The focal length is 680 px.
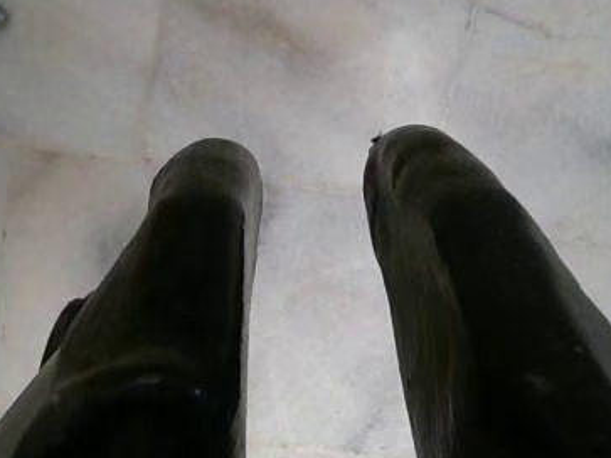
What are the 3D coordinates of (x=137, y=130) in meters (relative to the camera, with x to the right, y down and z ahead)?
(-0.160, -0.094, 0.633)

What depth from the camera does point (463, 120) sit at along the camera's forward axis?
65.3 cm

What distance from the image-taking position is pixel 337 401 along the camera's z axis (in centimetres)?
66.9

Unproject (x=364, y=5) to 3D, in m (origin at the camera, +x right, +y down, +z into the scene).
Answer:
(0.055, -0.211, 0.638)

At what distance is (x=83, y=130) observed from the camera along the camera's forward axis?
0.629m

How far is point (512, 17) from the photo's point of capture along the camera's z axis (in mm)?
648

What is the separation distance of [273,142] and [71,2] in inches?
9.09

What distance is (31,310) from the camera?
2.098ft

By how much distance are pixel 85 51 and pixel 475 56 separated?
14.58 inches

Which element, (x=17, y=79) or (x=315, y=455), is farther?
(x=315, y=455)

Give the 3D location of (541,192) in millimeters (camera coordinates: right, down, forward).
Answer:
(228, -36, 665)

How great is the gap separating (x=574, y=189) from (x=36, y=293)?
0.531m

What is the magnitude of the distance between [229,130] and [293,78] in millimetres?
78

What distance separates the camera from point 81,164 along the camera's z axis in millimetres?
631

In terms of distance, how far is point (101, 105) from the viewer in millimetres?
629

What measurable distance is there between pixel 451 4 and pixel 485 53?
56 millimetres

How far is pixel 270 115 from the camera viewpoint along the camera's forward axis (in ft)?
2.100

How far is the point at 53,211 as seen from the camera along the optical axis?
63.3 cm

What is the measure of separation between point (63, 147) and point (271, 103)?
20.2cm
